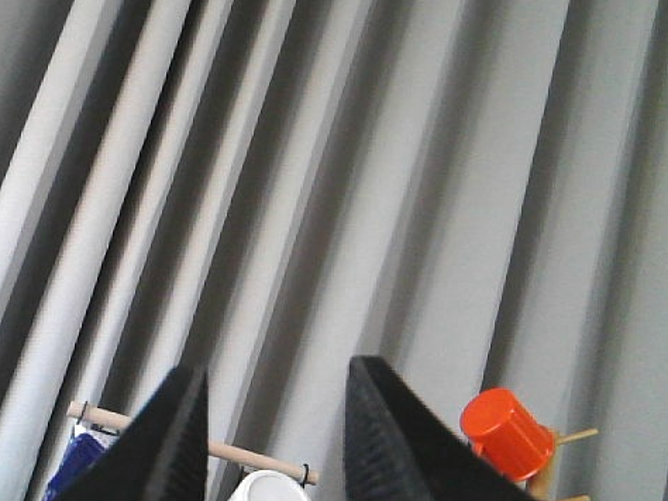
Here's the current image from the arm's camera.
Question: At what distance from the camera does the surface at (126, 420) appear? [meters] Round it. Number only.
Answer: 0.62

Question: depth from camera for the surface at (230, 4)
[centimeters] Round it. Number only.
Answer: 83

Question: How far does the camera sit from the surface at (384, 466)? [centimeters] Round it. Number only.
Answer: 9

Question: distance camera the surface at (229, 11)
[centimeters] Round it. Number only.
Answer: 84

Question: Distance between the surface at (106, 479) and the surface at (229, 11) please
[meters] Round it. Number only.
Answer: 0.83

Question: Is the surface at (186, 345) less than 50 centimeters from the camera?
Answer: no

